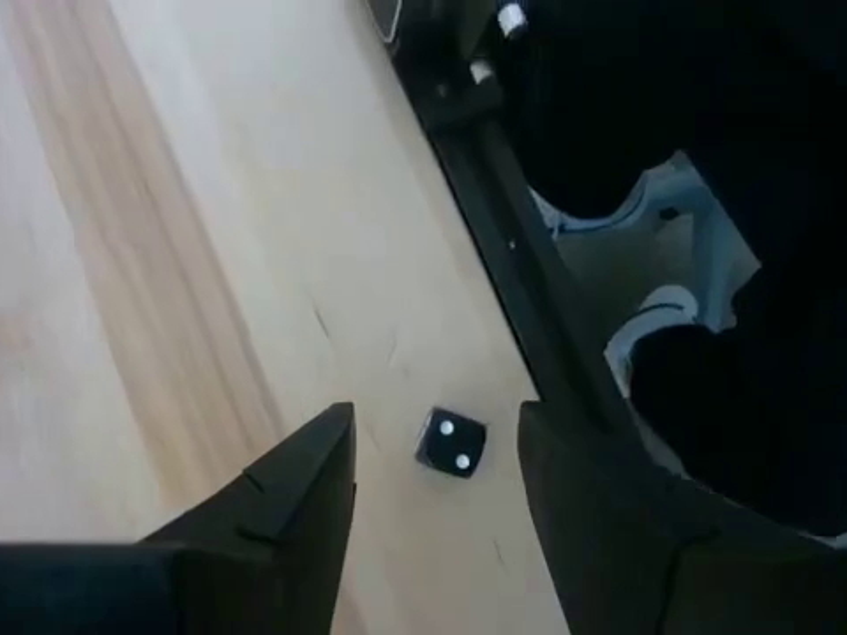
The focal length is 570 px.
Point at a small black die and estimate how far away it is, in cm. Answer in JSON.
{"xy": [450, 443], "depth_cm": 13.6}
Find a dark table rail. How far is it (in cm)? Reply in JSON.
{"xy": [500, 231], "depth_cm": 14.9}
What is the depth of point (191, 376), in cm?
14.0
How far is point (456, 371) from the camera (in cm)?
14.4
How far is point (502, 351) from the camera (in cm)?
14.5
